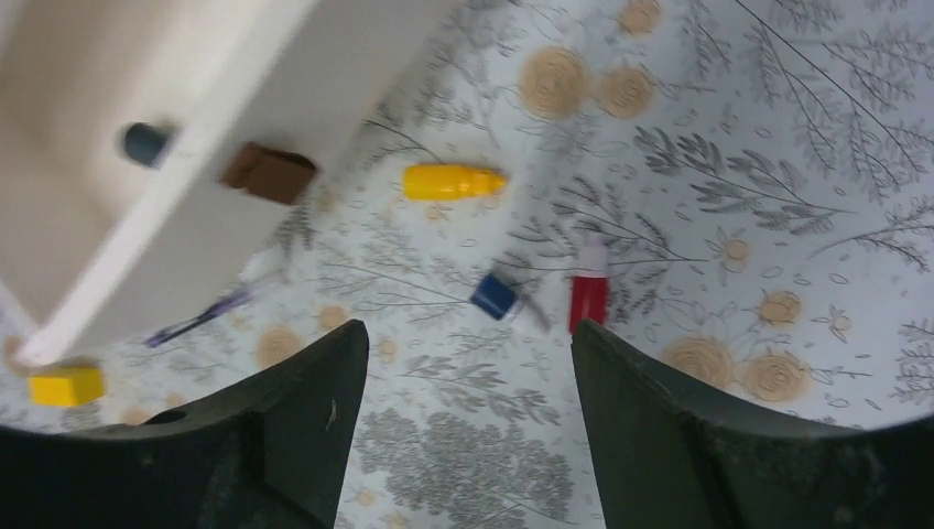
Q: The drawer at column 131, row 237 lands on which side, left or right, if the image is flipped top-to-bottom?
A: Left
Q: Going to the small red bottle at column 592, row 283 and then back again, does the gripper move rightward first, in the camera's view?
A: Yes
